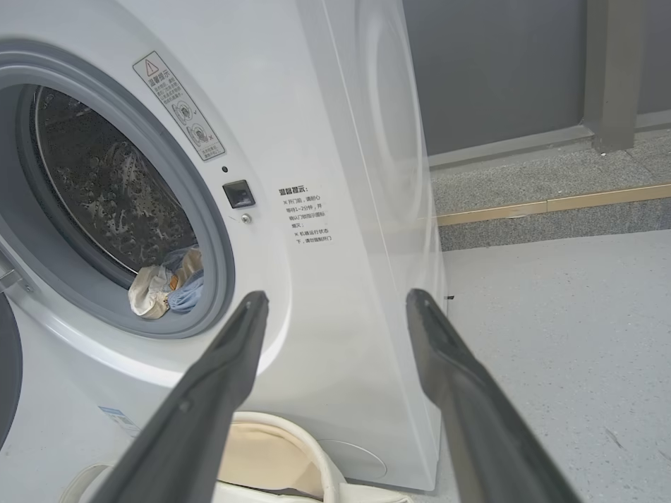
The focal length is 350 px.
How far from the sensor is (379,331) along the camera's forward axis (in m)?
0.315

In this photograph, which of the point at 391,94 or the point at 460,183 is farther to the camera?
the point at 460,183

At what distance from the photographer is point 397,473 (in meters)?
0.452

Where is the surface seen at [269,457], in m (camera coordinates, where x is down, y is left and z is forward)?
(0.266, 0.086, 0.447)

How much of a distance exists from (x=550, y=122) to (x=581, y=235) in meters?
0.395

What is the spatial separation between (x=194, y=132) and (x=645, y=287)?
2.893ft

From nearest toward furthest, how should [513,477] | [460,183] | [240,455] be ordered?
1. [513,477]
2. [240,455]
3. [460,183]

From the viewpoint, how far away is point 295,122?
22.8 centimetres

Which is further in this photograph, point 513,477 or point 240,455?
point 240,455

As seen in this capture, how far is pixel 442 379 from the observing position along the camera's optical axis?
0.259 ft

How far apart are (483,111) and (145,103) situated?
1057 millimetres

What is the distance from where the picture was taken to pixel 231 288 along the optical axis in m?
0.370

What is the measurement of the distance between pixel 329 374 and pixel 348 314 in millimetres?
95

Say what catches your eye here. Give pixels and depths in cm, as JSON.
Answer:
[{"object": "washing machine", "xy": [340, 102], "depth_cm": 24.3}]

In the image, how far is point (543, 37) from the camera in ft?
3.074

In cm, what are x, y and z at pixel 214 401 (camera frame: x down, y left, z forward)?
(3.1, 2.5, 7.2)

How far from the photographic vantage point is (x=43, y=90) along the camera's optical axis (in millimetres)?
403

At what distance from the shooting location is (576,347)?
24.92 inches
